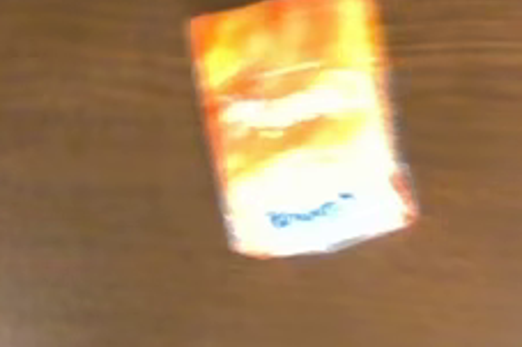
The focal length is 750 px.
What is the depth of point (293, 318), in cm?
25.0
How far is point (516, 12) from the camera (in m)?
0.231
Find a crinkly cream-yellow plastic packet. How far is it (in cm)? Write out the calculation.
Location: (288, 51)
Opposite edges: (211, 140), (389, 106)
Apparent size = √((389 − 211)² + (140 − 106)²) = 181 px
Real size ≈ 5.4 cm
Distance = focal length × real size / apparent size = 750 × 5.4 / 181 = 22.4 cm
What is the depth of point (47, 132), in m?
0.269
